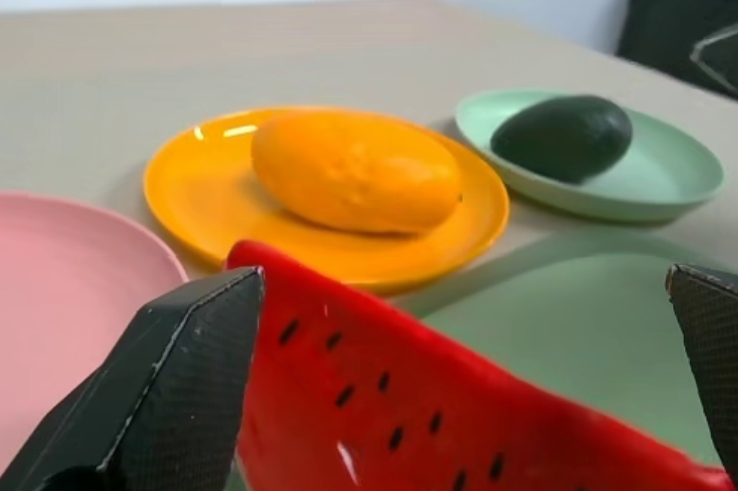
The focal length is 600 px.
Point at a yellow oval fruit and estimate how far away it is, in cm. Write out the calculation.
Location: (348, 170)
Edges: (254, 166), (460, 177)
Size in pixels = √((460 − 254)² + (177 − 166)²) = 206 px
Physical size ≈ 10.5 cm
Distance = focal length × physical size ÷ size in pixels = 600 × 10.5 ÷ 206 = 30.6 cm
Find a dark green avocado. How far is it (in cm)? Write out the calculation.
Location: (567, 140)
Edges: (491, 140), (631, 140)
Size in pixels = 631 − 491 = 140 px
Physical size ≈ 9.2 cm
Distance = focal length × physical size ÷ size in pixels = 600 × 9.2 ÷ 140 = 39.4 cm
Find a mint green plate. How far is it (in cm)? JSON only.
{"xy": [666, 175], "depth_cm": 42.8}
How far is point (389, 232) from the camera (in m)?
0.311
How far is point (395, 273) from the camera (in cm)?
27.7
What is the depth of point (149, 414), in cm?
6.2
